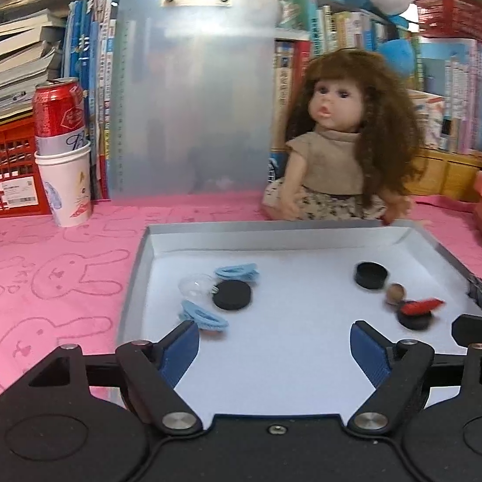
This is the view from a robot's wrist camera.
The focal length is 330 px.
**Trading the positions of the doll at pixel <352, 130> and the black disc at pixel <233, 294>, which of them, the black disc or the doll, moves to the left?**
the doll

**If you sort the brown bead at pixel <396, 292> and the black disc by x ascending, which is at index 0, the black disc or the brown bead at pixel <396, 292>?**
the black disc

